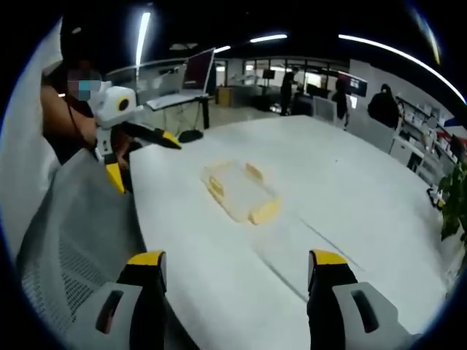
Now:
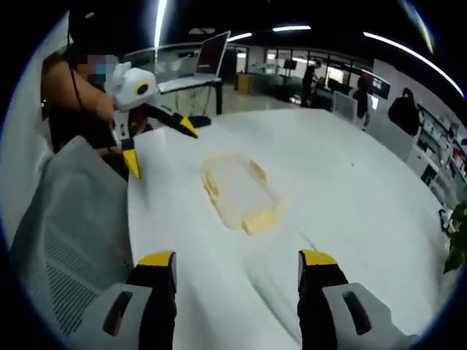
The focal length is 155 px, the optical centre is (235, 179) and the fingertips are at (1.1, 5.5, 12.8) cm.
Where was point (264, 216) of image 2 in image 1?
[267, 209]
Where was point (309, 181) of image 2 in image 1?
[301, 178]
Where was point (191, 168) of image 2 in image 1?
[192, 174]
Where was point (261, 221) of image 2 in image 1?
[265, 213]
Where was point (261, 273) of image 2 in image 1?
[272, 255]
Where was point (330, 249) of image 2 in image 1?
[330, 231]
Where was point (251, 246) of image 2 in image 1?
[258, 234]
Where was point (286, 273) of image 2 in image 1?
[295, 254]
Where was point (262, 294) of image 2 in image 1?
[277, 273]
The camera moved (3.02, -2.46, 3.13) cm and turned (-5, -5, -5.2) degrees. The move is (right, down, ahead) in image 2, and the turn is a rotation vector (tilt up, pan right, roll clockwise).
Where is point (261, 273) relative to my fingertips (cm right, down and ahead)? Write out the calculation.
Match in image 1: (272, 255)
Lens distortion: too large to triangulate
Depth by eye ~ 17.7 cm
Right of the camera ~ 3.4 cm
Down from the camera ~ 12.5 cm
From the fingertips = (right, down, depth) - fingertips = (3.4, 12.5, 17.7) - (1.1, 5.5, 12.8) = (2.3, 7.0, 4.9) cm
If I closed now, would that point be between the fingertips? no
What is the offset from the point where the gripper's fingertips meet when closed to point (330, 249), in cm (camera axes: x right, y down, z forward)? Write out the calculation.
Match in image 1: (330, 231)
Lens distortion: too large to triangulate
Depth by eye ~ 19.7 cm
Right of the camera ~ 15.2 cm
Down from the camera ~ 11.3 cm
From the fingertips = (right, down, depth) - fingertips = (15.2, 11.3, 19.7) - (1.1, 5.5, 12.8) = (14.1, 5.8, 6.9) cm
If I closed now, would that point be between the fingertips? no
